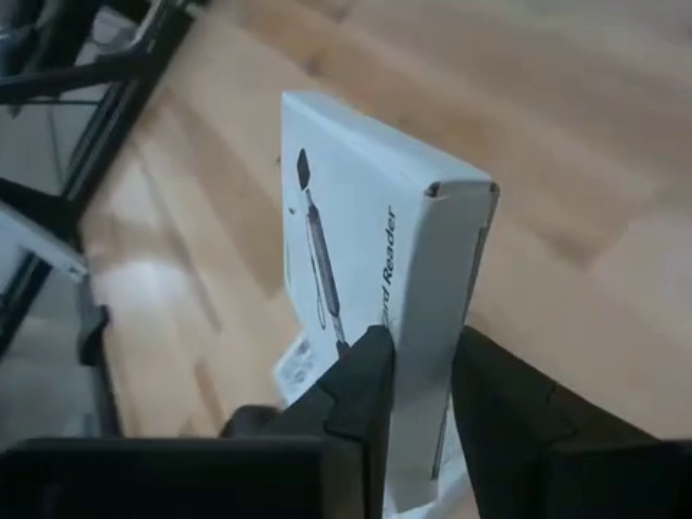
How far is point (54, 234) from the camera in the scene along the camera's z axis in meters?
0.61

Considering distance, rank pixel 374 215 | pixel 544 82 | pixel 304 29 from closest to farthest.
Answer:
pixel 374 215 → pixel 544 82 → pixel 304 29

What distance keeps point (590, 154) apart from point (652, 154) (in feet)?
0.08

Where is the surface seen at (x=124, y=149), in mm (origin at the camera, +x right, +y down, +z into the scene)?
(-274, -137, 599)

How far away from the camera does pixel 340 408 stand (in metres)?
0.07

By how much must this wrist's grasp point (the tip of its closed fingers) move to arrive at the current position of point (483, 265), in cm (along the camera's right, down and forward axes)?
(4.7, -1.7, 10.7)

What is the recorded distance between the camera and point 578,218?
19.1 cm

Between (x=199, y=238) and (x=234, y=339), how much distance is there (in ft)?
0.38

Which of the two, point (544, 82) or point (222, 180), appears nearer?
point (544, 82)

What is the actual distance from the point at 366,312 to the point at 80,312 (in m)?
0.52

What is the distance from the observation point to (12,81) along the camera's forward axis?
0.53 metres

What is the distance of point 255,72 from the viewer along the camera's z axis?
1.392 ft

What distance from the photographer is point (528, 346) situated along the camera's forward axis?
0.623 ft

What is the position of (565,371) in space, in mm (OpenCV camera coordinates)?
(87, 44, 177)

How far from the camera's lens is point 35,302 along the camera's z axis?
666 mm

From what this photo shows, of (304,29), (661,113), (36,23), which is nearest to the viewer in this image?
(661,113)

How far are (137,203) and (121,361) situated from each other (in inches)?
6.88

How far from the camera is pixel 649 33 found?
19.2 cm

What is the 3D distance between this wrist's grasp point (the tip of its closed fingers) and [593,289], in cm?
10.7

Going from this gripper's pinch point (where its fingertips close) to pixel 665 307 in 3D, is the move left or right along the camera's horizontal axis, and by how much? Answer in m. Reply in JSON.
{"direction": "right", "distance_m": 0.097}

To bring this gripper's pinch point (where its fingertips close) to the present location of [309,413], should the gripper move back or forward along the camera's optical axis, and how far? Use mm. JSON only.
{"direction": "back", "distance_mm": 43}

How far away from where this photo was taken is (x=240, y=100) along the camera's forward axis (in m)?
0.43

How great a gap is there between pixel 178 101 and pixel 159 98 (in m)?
0.06

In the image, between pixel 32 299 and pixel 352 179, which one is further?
pixel 32 299

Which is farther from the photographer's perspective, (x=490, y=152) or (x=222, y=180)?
(x=222, y=180)

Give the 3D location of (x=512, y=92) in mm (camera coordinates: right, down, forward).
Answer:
(84, -84, 231)

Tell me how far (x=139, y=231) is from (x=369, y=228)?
1.455 ft
